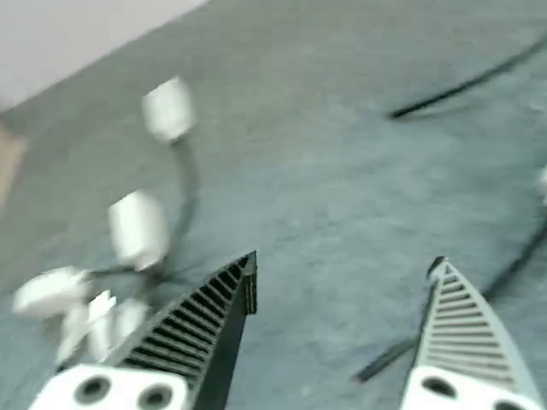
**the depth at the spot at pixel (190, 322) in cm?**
9.8 centimetres.

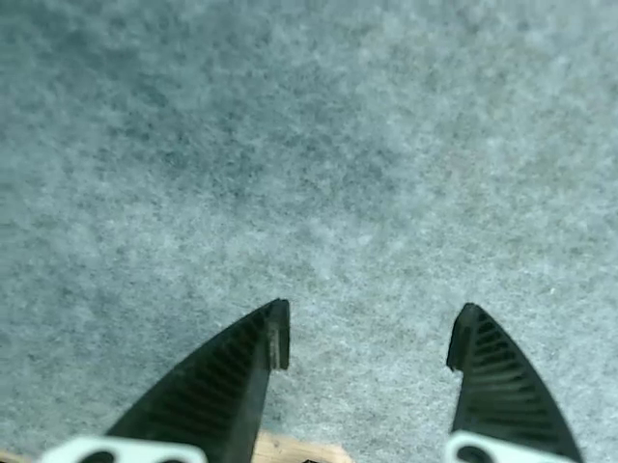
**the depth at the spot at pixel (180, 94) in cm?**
13.3 centimetres.

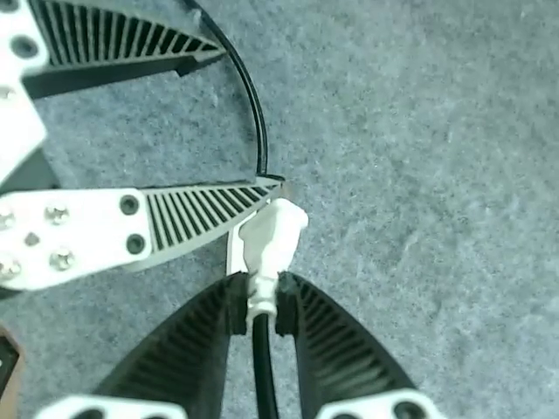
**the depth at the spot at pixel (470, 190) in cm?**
21.8 centimetres.

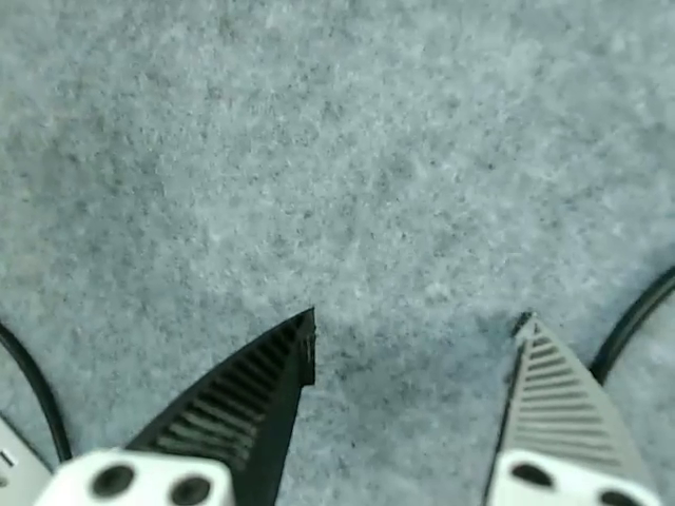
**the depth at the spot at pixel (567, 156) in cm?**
10.2 centimetres.

